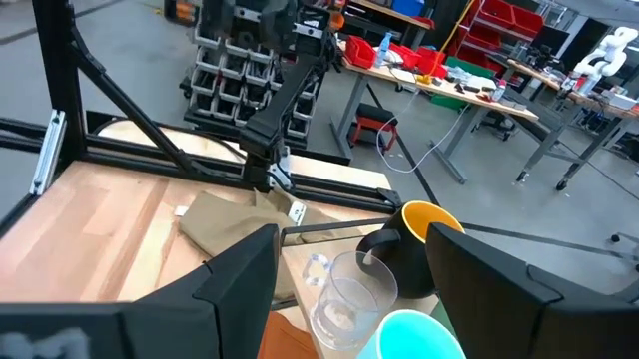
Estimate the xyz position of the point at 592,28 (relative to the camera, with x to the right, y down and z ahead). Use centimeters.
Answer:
(305.8, -171.0, 359.6)

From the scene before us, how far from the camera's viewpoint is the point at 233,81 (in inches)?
85.55

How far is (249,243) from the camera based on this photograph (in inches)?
3.42

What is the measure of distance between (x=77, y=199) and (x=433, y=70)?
2433 mm

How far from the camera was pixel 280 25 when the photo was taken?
0.36 metres

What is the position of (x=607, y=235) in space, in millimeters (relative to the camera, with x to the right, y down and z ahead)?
(2671, 520, 2974)

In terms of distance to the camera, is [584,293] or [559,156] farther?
[559,156]

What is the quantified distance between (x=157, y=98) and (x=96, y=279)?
237.8 centimetres

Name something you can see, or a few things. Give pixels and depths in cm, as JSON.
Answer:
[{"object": "tan cloth", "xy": [233, 225], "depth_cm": 61.3}, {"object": "small white tag", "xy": [296, 211], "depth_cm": 67.6}]

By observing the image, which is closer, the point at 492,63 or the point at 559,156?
the point at 559,156

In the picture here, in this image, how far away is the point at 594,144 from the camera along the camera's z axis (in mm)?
3495

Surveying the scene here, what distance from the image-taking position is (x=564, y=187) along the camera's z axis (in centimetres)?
357.1

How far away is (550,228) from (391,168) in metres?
1.48

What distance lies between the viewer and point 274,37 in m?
0.36

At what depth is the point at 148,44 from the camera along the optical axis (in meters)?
3.27

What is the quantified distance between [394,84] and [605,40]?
2.37 metres

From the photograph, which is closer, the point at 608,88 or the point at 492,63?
the point at 608,88

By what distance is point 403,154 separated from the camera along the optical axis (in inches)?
120.53
